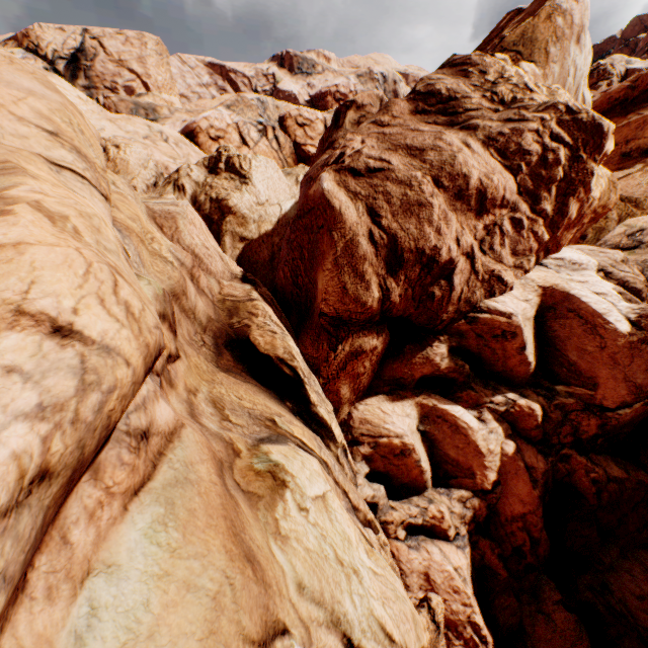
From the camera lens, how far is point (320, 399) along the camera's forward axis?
11352 millimetres

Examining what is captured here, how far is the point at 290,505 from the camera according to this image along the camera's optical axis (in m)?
6.25

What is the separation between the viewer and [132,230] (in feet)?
31.4

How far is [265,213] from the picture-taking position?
23.5m

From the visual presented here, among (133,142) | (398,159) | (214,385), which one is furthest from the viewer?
(133,142)

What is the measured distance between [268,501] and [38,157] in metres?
8.59

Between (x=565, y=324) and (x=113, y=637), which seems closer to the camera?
(x=113, y=637)

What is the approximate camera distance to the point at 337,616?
17.4 feet

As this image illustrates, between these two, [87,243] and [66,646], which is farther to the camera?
[87,243]

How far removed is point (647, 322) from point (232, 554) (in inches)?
593

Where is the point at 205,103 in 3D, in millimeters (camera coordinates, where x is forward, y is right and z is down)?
(58312, -21412, -39634)

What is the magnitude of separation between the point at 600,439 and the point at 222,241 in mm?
22369

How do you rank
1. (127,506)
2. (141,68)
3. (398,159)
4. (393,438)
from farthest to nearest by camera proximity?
(141,68)
(398,159)
(393,438)
(127,506)

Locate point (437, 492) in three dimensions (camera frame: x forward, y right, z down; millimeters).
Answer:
(12648, 4447, 6581)

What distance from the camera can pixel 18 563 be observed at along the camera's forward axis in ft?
8.84

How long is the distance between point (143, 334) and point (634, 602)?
20.6 m

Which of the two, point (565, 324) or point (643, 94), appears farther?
point (643, 94)

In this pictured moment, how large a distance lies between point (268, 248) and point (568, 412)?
19.9m

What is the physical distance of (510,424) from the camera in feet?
42.4

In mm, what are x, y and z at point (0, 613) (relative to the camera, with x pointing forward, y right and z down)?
(2590, -2586, 2311)

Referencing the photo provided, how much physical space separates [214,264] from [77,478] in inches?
512

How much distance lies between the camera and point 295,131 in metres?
48.2

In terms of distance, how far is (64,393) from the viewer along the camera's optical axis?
3.07 m
